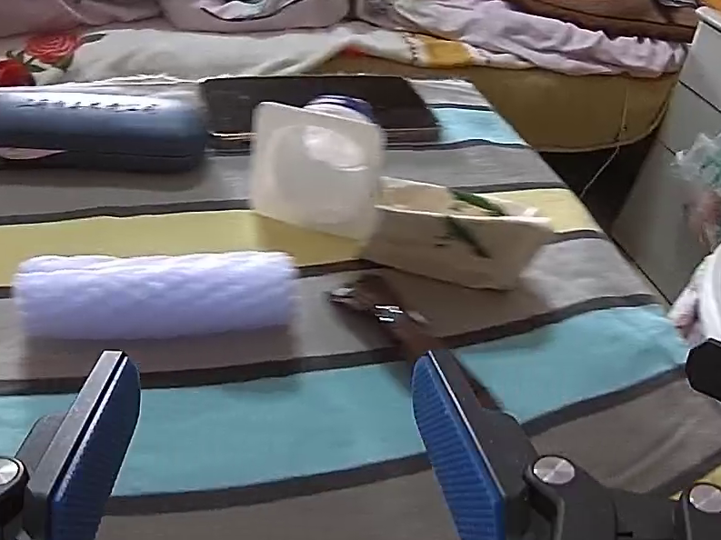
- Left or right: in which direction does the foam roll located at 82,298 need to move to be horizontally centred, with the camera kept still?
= right
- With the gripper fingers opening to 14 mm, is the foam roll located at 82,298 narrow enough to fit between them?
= no
